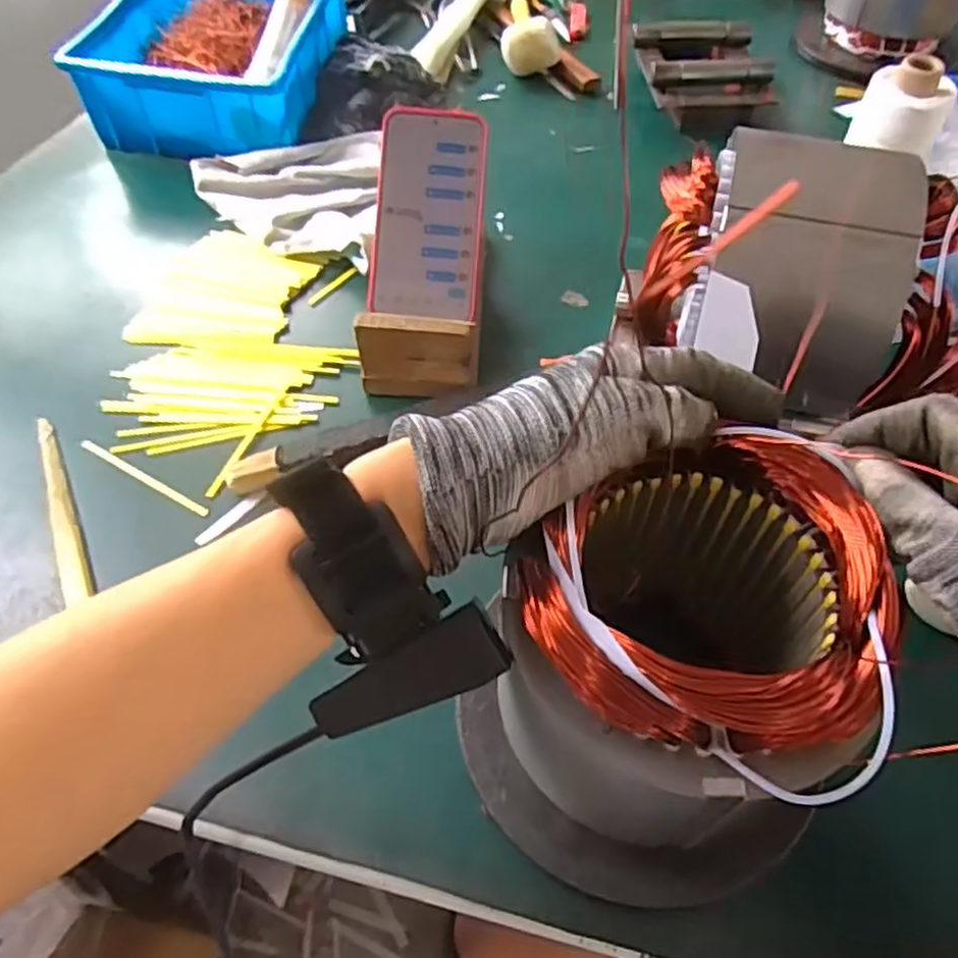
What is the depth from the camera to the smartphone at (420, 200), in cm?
56.1
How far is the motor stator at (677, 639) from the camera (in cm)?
32.2
